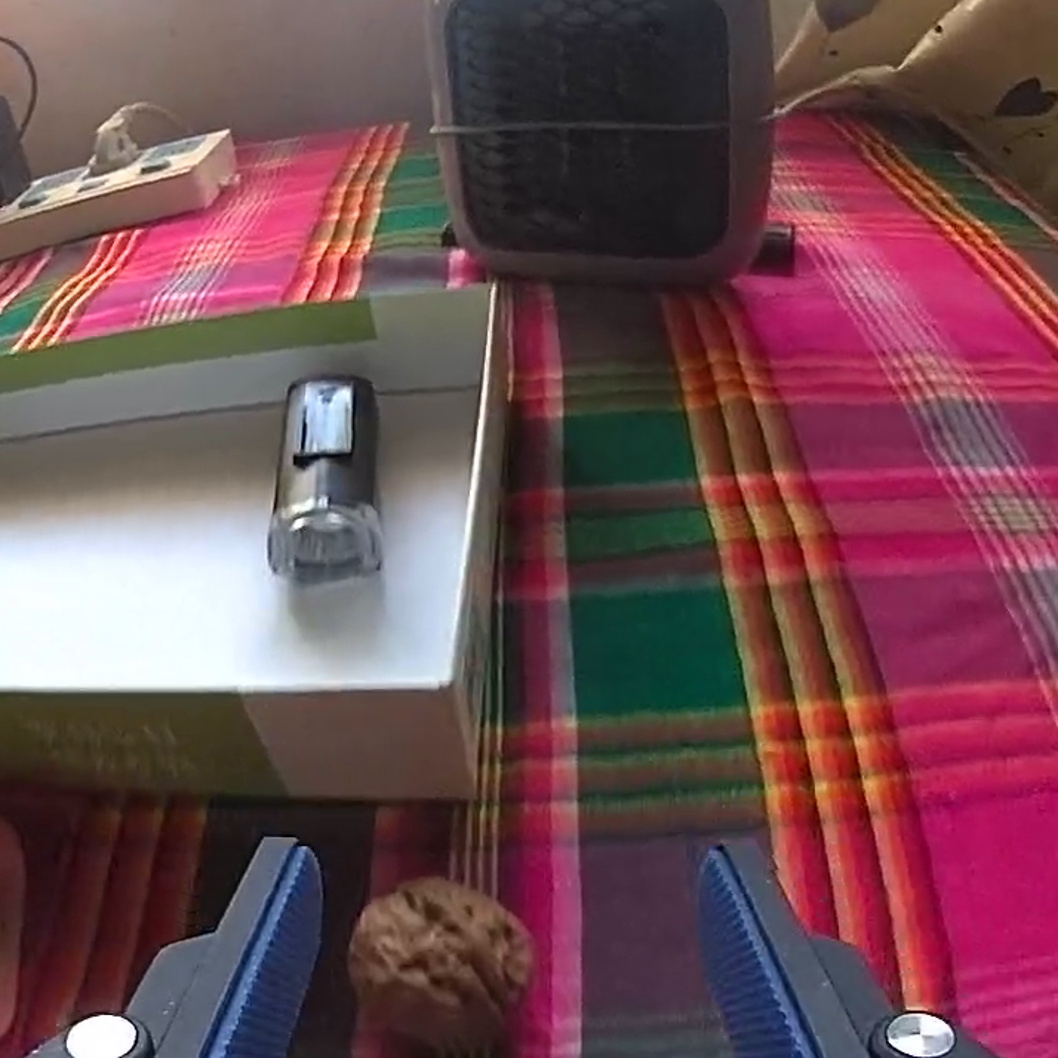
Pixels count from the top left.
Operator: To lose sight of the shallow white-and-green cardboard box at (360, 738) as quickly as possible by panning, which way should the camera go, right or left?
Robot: Right
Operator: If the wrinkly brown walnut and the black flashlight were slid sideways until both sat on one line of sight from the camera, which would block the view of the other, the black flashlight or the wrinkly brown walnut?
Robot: The wrinkly brown walnut
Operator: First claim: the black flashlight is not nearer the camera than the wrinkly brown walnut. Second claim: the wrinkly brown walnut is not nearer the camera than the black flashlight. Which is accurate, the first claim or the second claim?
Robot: The first claim
